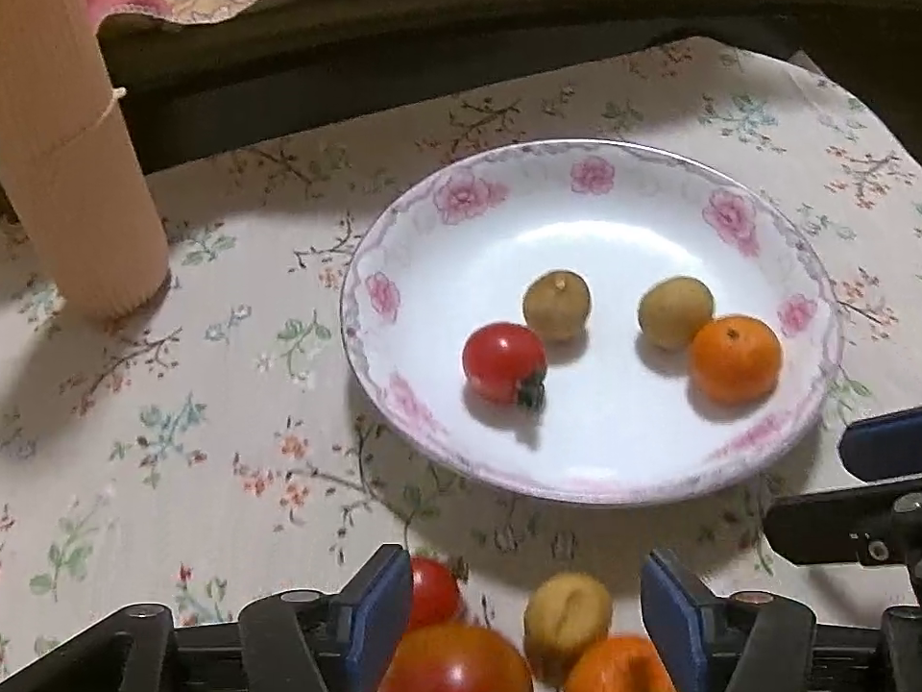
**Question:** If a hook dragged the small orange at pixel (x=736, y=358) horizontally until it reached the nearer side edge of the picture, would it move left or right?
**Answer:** Right

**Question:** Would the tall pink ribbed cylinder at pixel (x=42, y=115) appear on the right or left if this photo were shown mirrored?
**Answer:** Right

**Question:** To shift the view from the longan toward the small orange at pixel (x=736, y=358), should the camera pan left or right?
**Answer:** Right

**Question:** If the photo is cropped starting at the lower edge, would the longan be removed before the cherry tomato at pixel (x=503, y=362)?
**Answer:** Yes

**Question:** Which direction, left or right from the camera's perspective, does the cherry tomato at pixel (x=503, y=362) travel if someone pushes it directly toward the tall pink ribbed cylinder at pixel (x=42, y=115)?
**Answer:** Left

